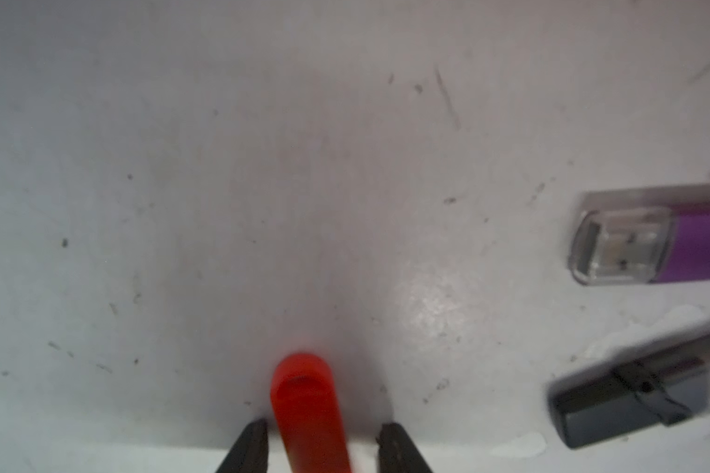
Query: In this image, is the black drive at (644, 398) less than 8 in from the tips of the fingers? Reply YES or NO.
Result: YES
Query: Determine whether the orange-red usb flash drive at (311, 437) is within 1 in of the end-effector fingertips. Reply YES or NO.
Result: YES
